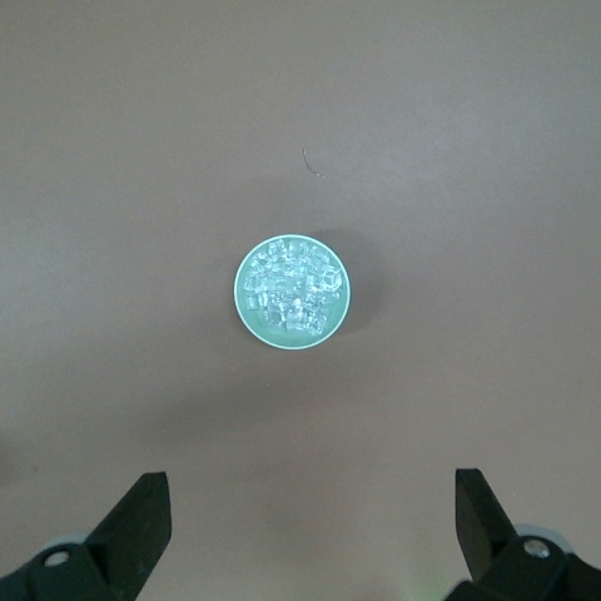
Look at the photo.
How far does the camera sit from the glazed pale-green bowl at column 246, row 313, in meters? Maybe 0.571 meters.
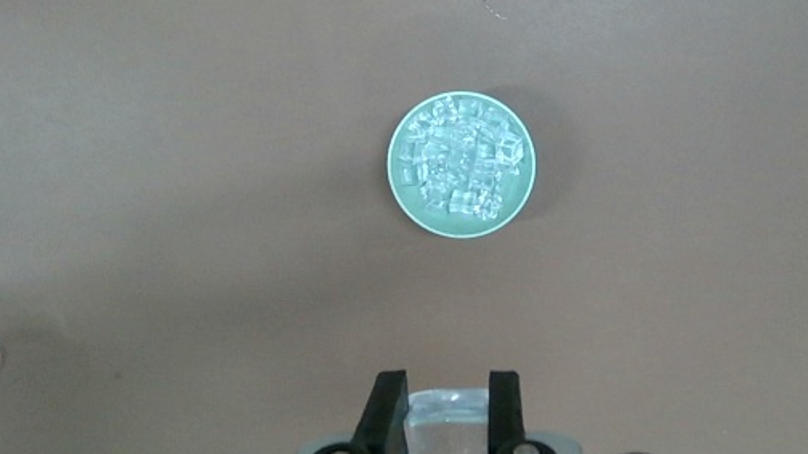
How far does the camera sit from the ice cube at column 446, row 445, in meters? Maybe 0.159 meters.
